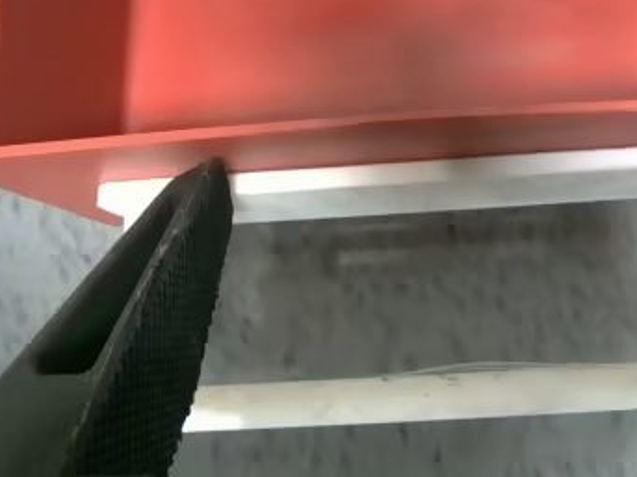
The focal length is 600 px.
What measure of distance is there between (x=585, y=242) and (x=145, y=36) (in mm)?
141

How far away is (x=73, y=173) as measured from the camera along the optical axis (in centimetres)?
12.7

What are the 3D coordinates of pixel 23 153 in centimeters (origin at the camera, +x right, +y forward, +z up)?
(-5.3, 11.7, 1.6)

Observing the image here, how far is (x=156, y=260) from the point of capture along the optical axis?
0.299 ft

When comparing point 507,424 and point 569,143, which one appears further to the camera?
point 507,424

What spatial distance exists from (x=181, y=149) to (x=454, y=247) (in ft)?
0.295

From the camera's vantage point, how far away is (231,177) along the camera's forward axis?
128 mm

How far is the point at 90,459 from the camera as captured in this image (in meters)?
0.070

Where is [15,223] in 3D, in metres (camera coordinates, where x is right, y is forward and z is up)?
(-0.093, 0.202, 0.005)

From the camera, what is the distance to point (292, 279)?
0.182 m

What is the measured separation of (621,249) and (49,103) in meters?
0.153

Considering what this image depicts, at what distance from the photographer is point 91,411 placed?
0.234ft

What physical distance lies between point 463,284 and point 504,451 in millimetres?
47

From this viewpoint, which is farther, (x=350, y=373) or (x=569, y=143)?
(x=350, y=373)

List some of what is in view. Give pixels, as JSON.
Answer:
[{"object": "white loop handle", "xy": [463, 394]}]

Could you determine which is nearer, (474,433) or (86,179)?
(86,179)

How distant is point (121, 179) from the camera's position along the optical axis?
5.21 inches

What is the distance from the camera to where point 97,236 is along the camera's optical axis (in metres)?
0.197
